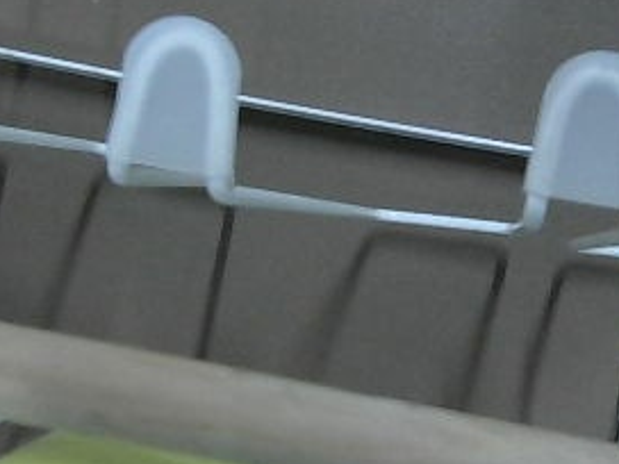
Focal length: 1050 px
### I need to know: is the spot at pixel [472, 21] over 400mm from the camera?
No.

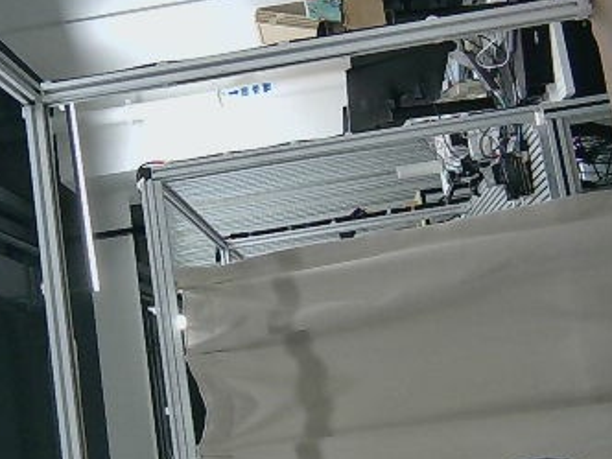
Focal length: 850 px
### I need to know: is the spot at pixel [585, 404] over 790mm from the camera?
Yes.

